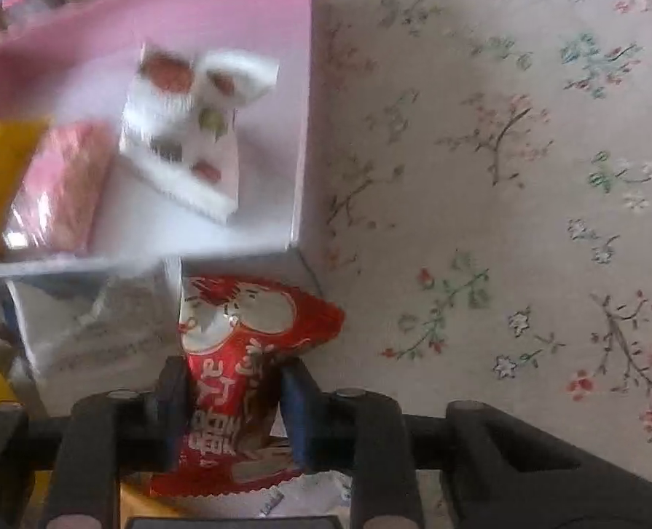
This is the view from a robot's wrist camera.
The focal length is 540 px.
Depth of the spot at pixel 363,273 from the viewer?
That's 220 millimeters.

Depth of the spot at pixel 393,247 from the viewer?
That's 222 millimeters.

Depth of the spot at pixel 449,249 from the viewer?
That's 216 millimeters.

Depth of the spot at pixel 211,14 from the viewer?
That's 305 millimeters.

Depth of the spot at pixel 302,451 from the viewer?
That's 96 millimeters.

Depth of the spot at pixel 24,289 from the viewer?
That's 188 millimeters.

